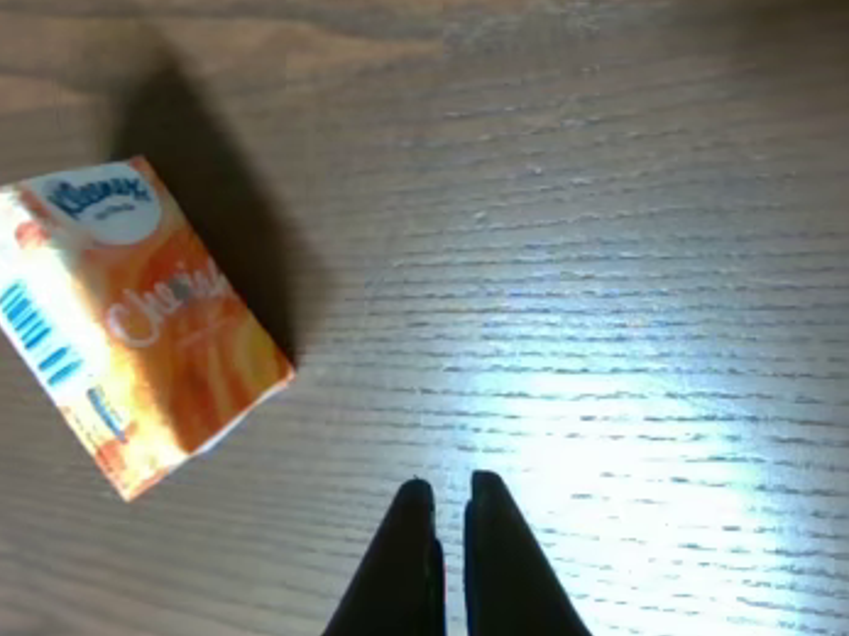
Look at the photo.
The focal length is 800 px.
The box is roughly 0.050 m across.
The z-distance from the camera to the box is 0.175 m.
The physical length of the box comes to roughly 0.070 m.
